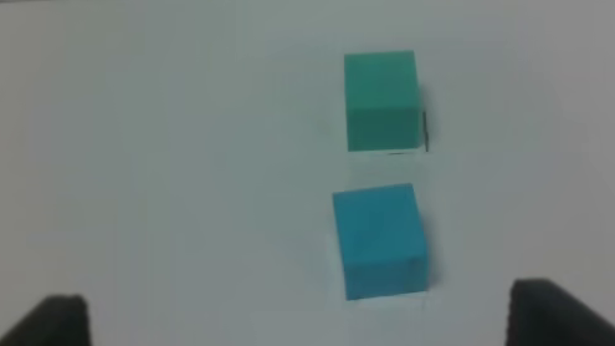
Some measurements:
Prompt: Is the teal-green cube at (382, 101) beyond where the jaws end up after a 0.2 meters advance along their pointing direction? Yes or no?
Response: Yes.

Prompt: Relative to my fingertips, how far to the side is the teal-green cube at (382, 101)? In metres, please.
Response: 0.069 meters right, roughly.

